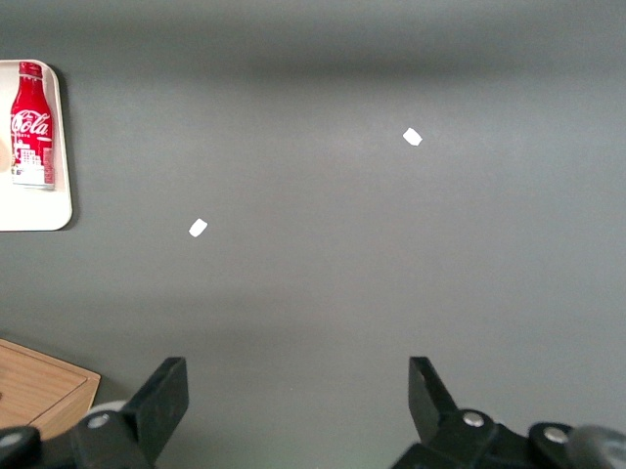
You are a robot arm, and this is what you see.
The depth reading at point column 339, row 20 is 55.0 cm.
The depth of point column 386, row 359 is 62.6 cm.
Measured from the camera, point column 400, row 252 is 59.9 cm away.
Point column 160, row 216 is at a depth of 58.8 cm.
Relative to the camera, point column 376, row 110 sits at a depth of 56.7 cm.
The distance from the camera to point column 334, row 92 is 56.4 cm.
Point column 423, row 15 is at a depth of 54.9 cm.
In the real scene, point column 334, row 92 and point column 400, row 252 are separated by 25.9 cm, point to point.
